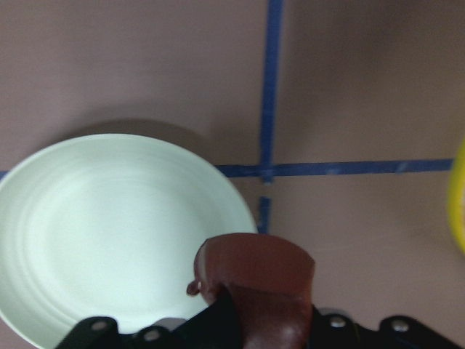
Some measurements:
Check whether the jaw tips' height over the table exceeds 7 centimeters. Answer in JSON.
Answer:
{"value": true}
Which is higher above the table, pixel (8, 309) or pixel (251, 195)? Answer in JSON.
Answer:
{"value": "pixel (8, 309)"}
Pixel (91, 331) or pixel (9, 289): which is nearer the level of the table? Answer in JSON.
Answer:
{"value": "pixel (9, 289)"}
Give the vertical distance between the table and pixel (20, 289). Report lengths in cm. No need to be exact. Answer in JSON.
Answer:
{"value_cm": 2}
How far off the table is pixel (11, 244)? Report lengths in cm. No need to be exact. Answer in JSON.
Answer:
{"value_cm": 2}
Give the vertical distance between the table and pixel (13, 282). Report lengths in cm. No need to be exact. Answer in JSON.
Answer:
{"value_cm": 2}
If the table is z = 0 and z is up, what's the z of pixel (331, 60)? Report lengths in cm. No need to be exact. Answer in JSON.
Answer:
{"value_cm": 0}
